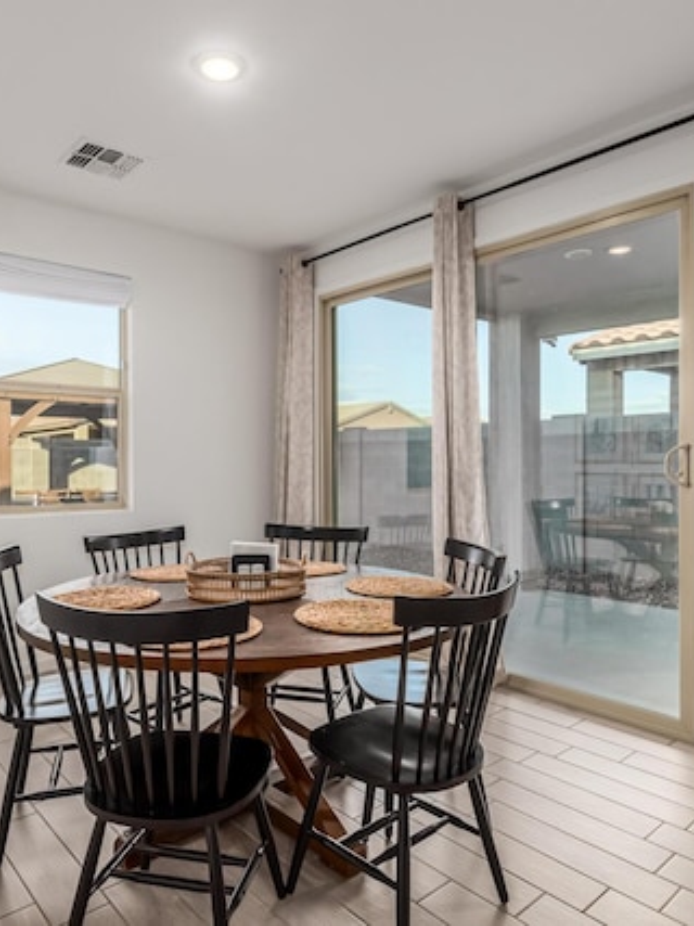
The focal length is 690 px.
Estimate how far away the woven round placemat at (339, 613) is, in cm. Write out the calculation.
Edge pixels: (292, 616), (392, 616)
Real size ≈ 30.3 cm
Size in the image = 392 − 292 = 100 px
Distance from the camera = focal length × real size / size in the image = 690 × 30.3 / 100 = 209.1 cm
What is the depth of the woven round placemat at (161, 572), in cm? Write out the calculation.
Edge pixels: (128, 575), (186, 572)
Real size ≈ 23.1 cm
Size in the image = √((186 − 128)² + (575 − 572)²) = 58 px
Distance from the camera = focal length × real size / size in the image = 690 × 23.1 / 58 = 274.8 cm
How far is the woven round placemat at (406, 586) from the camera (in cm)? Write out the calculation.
Edge pixels: (345, 586), (452, 586)
Real size ≈ 38.9 cm
Size in the image = 452 − 345 = 107 px
Distance from the camera = focal length × real size / size in the image = 690 × 38.9 / 107 = 250.9 cm
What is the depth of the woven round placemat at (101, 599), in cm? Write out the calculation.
Edge pixels: (54, 598), (161, 598)
Real size ≈ 35.7 cm
Size in the image = 161 − 54 = 107 px
Distance from the camera = focal length × real size / size in the image = 690 × 35.7 / 107 = 230.2 cm
